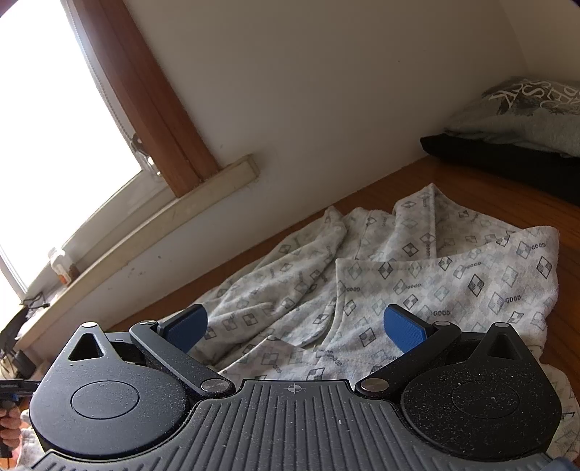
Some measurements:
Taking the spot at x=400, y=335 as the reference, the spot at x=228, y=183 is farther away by 20 cm.
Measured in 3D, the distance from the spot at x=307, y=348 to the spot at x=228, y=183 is 21 cm.
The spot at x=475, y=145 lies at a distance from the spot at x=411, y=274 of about 20 cm.
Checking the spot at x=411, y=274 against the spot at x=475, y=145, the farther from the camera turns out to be the spot at x=475, y=145.
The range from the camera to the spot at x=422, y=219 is 19 cm.
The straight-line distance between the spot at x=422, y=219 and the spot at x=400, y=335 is 11 cm.
